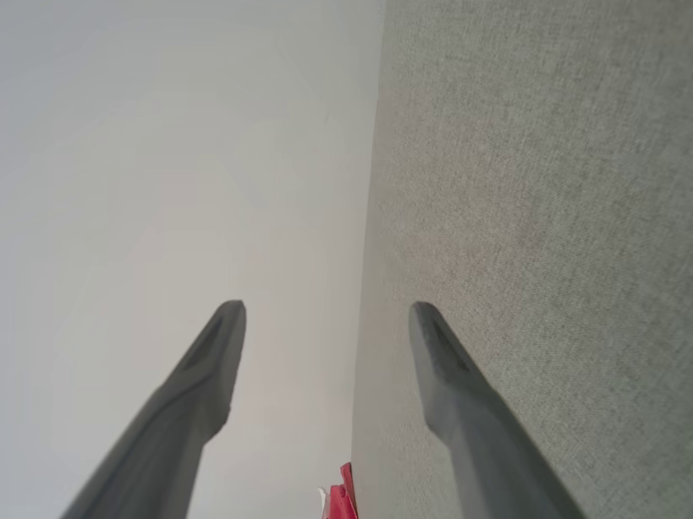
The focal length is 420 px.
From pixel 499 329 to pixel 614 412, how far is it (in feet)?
0.185

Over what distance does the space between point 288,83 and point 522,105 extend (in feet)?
1.506

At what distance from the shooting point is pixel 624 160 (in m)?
0.117

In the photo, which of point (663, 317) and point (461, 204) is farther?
point (461, 204)

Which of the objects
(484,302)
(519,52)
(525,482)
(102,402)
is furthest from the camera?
(102,402)

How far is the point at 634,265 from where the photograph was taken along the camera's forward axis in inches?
4.61

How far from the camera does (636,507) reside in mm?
125

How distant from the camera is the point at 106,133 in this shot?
0.549m

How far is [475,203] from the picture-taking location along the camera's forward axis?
0.192 metres

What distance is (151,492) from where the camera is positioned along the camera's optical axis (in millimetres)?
65

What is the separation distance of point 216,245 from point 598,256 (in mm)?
599

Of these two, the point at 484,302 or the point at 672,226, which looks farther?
the point at 484,302

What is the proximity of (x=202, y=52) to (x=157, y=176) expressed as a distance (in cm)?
18.4

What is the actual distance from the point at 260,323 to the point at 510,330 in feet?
2.020

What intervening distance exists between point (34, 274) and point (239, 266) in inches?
12.65

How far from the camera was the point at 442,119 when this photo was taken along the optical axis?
0.219 m

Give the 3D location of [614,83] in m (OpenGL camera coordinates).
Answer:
(0.074, 0.049, -0.117)

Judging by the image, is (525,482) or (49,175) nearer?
(525,482)

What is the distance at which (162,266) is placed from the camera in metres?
0.661

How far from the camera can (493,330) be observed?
0.186 meters

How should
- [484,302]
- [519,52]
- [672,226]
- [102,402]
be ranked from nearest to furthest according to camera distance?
[672,226] → [519,52] → [484,302] → [102,402]

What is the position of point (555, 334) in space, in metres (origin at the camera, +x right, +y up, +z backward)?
(0.072, -0.026, -0.150)

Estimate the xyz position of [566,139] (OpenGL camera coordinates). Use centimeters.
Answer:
(7.0, 3.8, -13.6)
